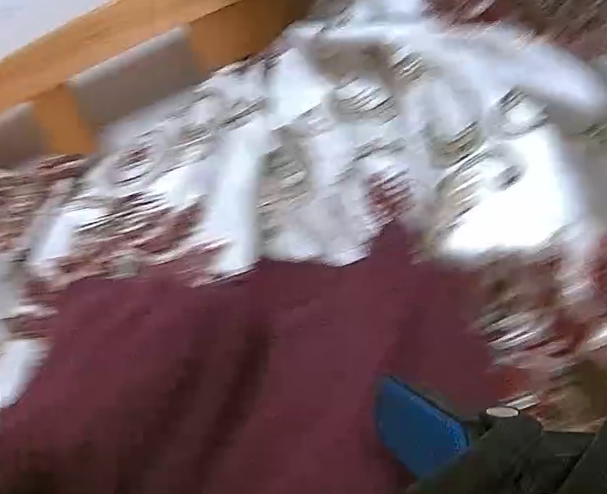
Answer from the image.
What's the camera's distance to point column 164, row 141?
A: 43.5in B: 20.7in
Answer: B
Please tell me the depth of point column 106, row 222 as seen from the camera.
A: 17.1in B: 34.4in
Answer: A
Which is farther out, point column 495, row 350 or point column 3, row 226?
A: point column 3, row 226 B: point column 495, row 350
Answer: A
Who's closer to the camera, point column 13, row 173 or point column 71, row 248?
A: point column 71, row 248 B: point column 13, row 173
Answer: A
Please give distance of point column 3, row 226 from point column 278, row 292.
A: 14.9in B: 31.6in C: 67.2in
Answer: A
